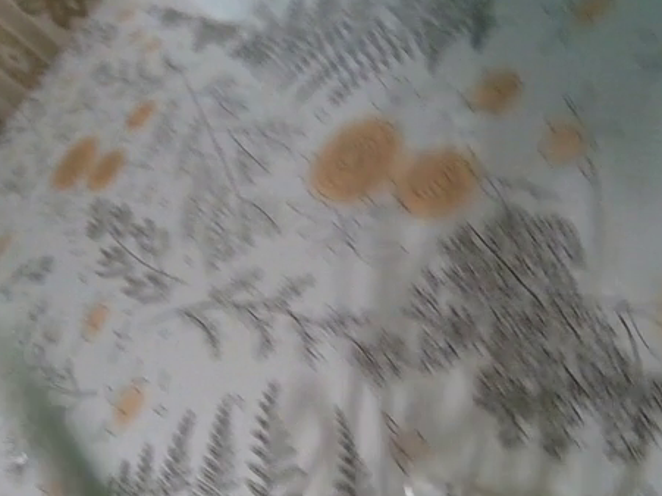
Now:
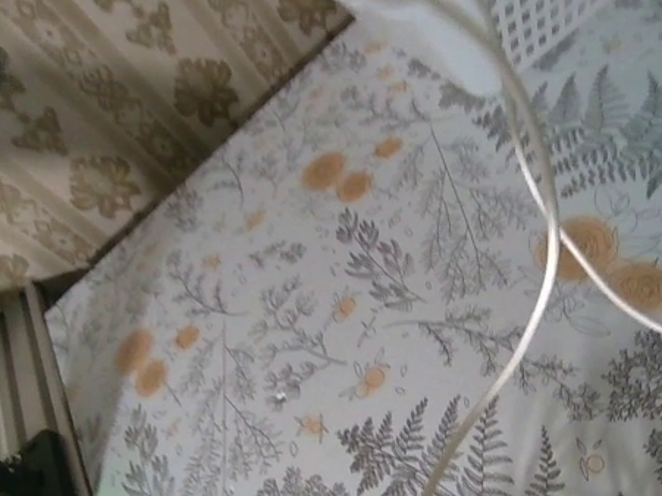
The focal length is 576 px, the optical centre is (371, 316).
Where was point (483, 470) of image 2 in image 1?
[268, 495]
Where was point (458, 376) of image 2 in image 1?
[228, 369]
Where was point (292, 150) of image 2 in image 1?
[42, 151]
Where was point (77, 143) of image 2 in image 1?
out of view
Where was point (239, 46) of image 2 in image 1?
out of view
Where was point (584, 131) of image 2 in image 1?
[349, 22]
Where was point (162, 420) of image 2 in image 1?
out of view
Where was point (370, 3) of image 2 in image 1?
out of view
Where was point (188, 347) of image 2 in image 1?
out of view
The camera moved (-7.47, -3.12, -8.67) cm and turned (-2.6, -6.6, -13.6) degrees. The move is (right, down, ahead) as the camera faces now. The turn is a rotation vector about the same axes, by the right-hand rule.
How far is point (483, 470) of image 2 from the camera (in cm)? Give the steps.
In image 1: (268, 495)
Lens distortion: small
With the camera's turn undone = (268, 495) rotated by (2.6, 6.6, 13.6) degrees = (301, 444)
Parallax in x = 301 - 483 = -182 px
Pixels from centre = 301 - 371 = -70 px
Depth = (focal length * move right - pixels from centre * move ahead) / parallax = (576 * (-7.47) - (-70) * (-8.67)) / (-182) = (-4302.72 - 606.9) / (-182) = -4909.62 / (-182) = 27.0 cm
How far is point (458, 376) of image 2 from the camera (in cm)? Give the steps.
In image 1: (228, 369)
Lens distortion: small
With the camera's turn undone = (228, 369) rotated by (2.6, 6.6, 13.6) degrees = (291, 316)
Parallax in x = 291 - 458 = -167 px
Pixels from centre = 291 - 371 = -80 px
Depth = (focal length * move right - pixels from centre * move ahead) / parallax = (576 * (-7.47) - (-80) * (-8.67)) / (-167) = (-4302.72 - 693.6) / (-167) = -4996.32 / (-167) = 29.9 cm
